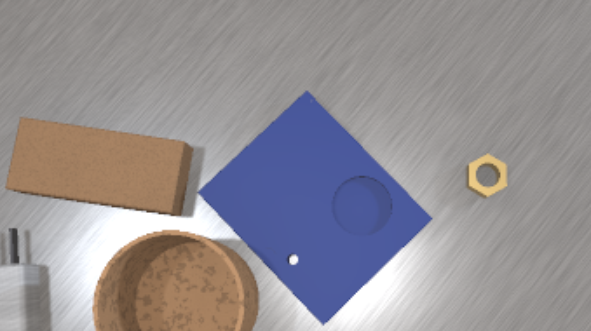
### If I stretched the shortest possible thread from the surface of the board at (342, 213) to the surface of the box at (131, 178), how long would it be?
1 cm

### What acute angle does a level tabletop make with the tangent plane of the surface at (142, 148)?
0 deg

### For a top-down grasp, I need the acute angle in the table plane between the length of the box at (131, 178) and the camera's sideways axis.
9 deg

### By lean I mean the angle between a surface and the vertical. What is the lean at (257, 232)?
90 deg

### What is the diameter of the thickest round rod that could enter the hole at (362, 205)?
3 cm

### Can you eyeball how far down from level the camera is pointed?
80 deg

